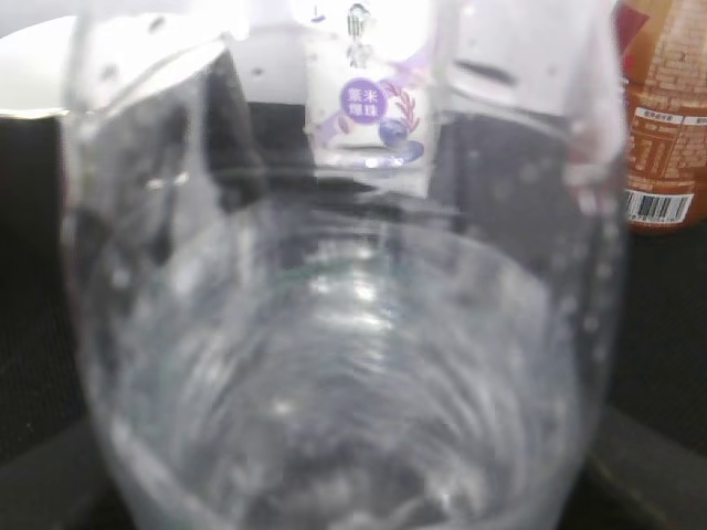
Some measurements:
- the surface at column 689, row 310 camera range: 19.3 cm.
